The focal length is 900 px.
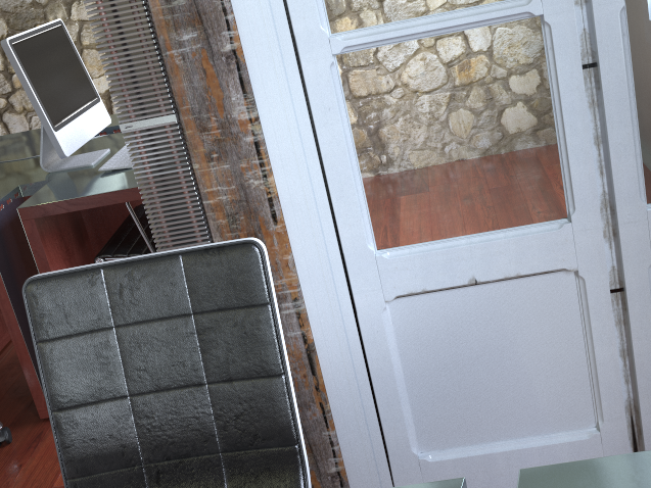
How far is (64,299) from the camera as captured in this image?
1.58m

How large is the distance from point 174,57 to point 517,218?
0.74 m

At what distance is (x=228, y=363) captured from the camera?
156 centimetres

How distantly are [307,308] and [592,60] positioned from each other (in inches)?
30.0

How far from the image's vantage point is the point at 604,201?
1786mm

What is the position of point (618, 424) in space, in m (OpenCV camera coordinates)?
(0.63, 0.39, 1.94)

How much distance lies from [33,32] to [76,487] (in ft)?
6.31

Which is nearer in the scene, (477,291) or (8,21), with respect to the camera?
(477,291)

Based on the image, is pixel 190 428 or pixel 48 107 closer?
pixel 190 428

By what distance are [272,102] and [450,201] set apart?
1.33 feet

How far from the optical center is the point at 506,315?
6.20 feet

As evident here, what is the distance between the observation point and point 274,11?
1.68 metres

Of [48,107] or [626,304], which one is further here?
[48,107]

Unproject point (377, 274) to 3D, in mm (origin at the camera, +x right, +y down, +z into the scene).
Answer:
(108, 62, 1861)

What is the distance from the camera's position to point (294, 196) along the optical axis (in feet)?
5.95

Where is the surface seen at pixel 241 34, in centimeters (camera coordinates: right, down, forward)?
(-16, -40, 170)

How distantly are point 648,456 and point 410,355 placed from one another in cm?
81

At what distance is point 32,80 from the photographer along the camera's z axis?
9.69 feet

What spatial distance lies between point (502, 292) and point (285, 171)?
0.52m

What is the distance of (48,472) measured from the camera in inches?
110

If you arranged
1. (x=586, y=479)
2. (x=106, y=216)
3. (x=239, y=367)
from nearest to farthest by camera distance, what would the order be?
(x=586, y=479) → (x=239, y=367) → (x=106, y=216)

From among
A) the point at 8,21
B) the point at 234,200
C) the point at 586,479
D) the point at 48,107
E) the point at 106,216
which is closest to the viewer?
the point at 586,479

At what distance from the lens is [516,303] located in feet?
6.16
